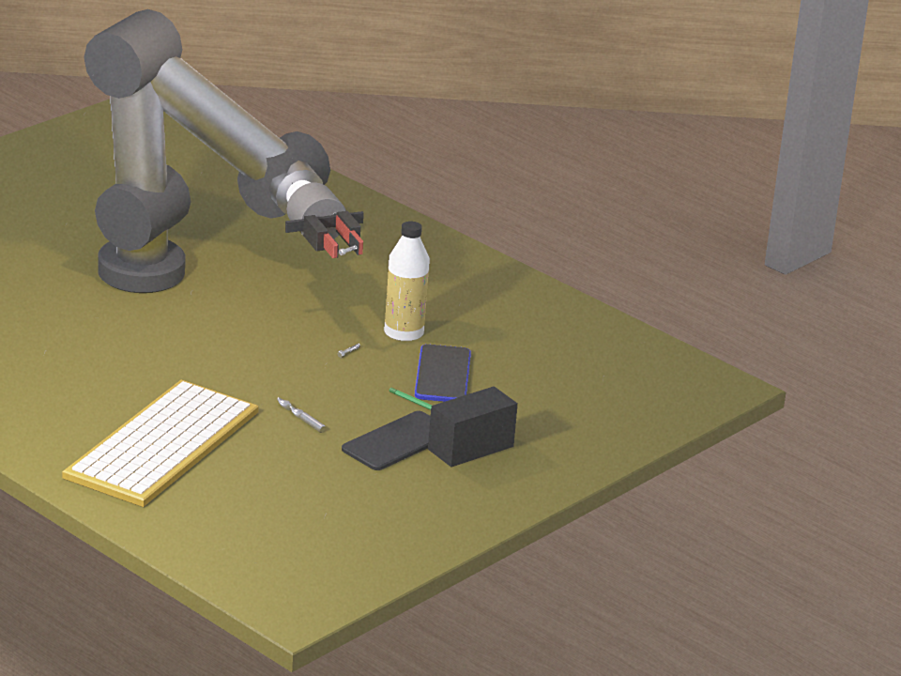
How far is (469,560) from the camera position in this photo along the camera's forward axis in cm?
403.4

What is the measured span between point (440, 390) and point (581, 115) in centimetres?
303.8

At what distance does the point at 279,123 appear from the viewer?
7195 millimetres

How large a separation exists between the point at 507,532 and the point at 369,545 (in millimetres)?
191

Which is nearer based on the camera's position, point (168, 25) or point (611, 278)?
point (168, 25)

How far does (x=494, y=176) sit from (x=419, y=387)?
2.668m

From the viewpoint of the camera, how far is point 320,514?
4.104m

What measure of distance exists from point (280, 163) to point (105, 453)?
0.641 metres

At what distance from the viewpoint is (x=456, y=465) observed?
423.8cm

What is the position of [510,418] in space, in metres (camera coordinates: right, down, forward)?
(0.083, 0.112, 4.263)

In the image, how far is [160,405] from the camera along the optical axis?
14.080 feet

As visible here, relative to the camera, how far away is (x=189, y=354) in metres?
4.456

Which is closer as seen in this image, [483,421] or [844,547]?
[483,421]

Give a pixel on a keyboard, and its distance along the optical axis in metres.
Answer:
(160, 443), 4.200 metres

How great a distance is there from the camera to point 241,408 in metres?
4.300

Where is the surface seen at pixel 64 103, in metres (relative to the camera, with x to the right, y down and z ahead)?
(-0.912, -0.553, 7.205)

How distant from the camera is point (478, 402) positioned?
425.4 cm

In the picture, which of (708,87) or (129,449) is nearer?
(129,449)
